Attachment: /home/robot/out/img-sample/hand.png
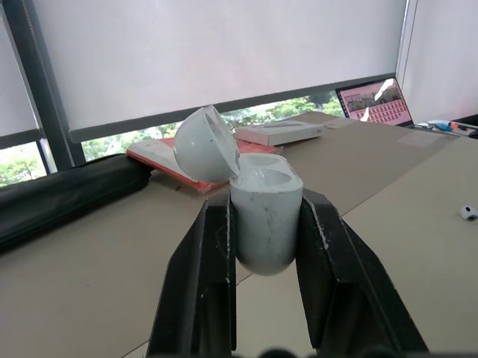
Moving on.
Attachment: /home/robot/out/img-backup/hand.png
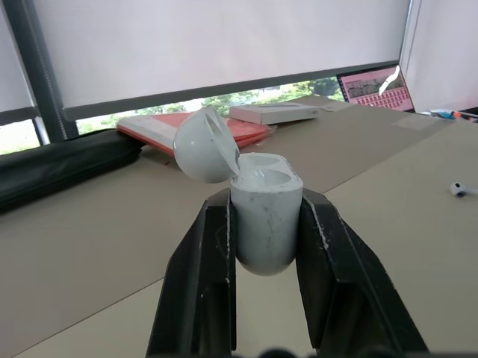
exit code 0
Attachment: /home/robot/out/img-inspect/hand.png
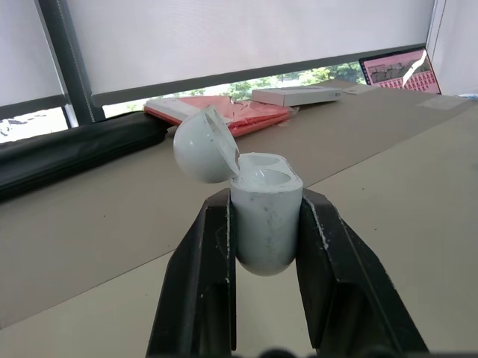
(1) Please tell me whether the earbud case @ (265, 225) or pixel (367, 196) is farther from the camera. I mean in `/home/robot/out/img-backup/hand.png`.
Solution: Pixel (367, 196).
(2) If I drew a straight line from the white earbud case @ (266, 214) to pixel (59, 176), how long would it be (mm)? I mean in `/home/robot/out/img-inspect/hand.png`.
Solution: 360 millimetres.
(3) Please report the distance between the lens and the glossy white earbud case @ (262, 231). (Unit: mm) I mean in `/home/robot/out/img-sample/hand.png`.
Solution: 78 millimetres.
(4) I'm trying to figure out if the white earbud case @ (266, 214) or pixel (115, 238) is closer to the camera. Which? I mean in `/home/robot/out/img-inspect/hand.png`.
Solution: The white earbud case @ (266, 214).
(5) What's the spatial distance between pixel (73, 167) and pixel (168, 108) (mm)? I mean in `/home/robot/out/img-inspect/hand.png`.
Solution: 159 millimetres.
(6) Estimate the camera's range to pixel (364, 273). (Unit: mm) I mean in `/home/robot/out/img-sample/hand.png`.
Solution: 61 millimetres.
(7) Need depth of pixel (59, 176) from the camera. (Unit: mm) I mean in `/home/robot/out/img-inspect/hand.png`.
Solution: 354 millimetres.
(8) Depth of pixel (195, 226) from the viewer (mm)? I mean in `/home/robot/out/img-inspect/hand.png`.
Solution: 74 millimetres.
